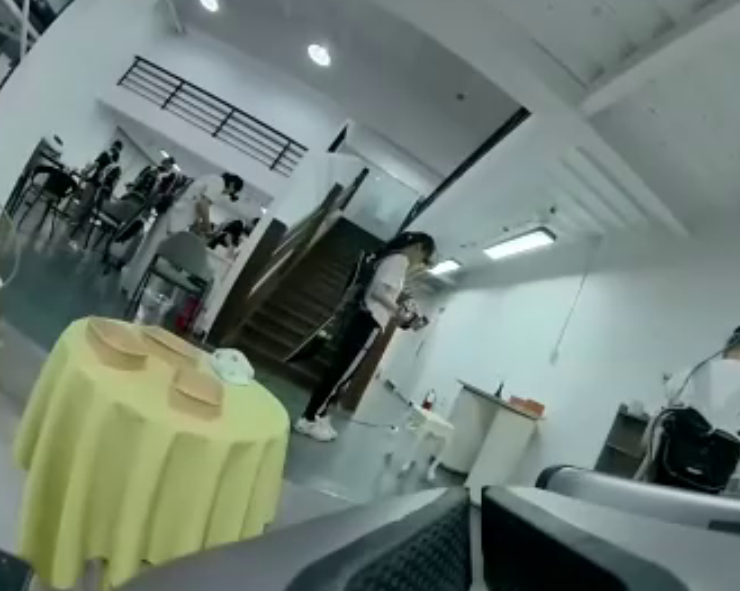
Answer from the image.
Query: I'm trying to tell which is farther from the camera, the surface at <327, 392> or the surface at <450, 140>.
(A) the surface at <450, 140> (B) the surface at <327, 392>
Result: A
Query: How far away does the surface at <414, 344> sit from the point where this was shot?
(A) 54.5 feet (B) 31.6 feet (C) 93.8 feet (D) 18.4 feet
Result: D
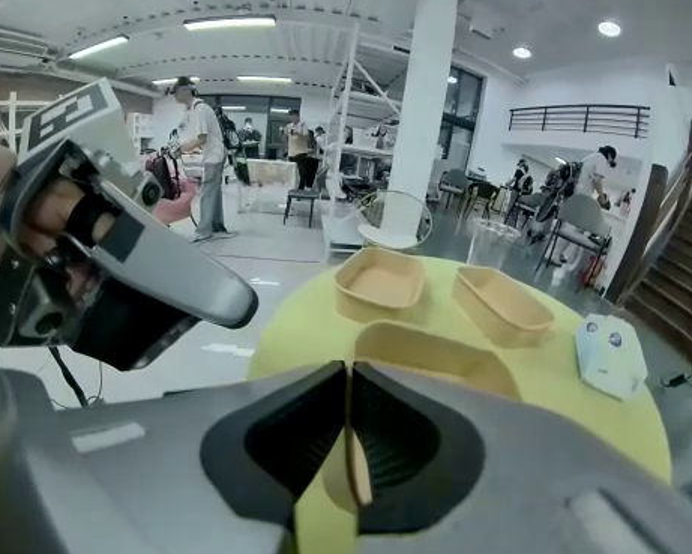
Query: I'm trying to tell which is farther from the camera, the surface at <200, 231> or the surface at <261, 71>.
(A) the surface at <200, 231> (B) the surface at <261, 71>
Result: B
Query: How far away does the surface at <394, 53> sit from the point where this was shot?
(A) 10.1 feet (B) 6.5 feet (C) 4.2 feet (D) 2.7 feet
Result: C
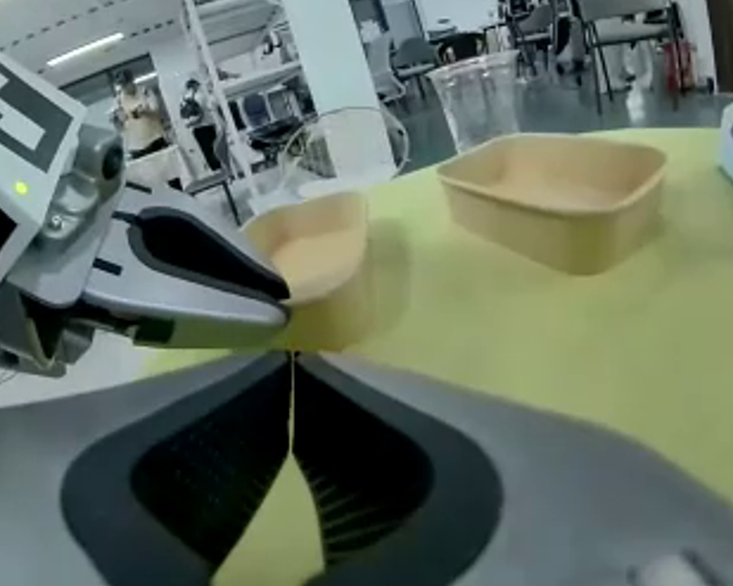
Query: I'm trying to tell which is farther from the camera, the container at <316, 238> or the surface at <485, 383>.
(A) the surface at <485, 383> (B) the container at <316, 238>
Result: B
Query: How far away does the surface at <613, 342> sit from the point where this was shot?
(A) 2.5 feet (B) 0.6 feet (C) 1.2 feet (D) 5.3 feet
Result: B
